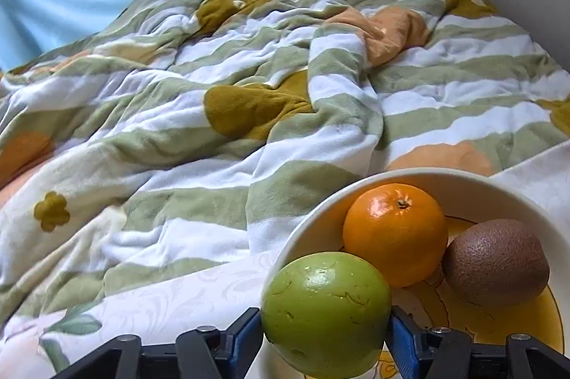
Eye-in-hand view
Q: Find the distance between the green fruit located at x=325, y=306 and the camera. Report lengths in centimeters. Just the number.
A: 12.3
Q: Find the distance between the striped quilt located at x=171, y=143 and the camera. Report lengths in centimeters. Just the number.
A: 50.4
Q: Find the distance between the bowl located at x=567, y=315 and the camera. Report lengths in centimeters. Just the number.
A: 18.0
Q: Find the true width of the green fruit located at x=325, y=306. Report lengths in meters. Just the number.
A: 0.047
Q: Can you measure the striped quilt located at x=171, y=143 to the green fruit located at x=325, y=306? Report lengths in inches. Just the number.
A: 18.7
